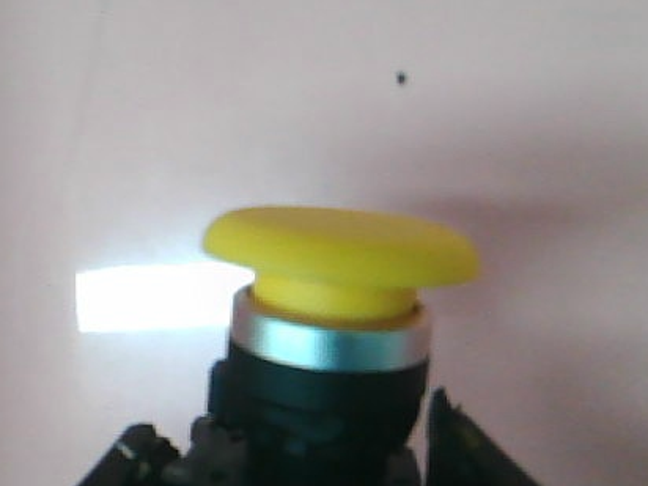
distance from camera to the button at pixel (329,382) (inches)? 3.8
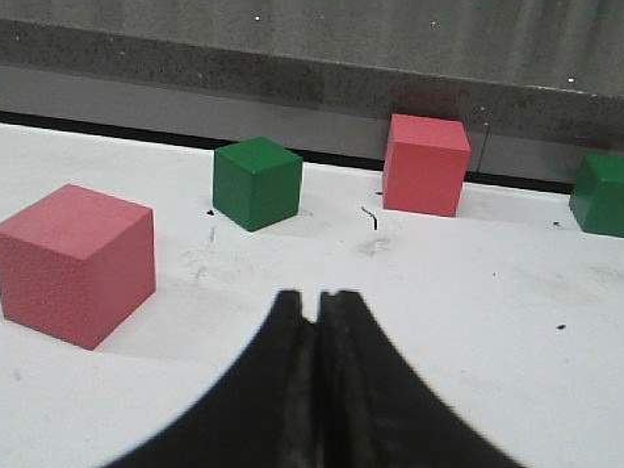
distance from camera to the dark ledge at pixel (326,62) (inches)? 21.1
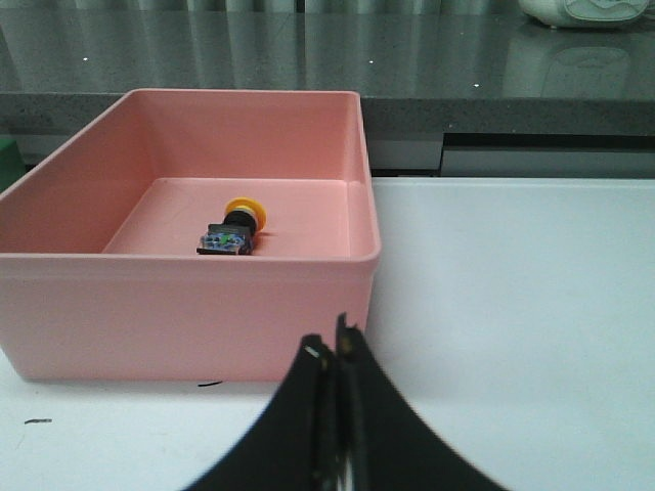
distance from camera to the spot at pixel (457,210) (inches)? 20.4
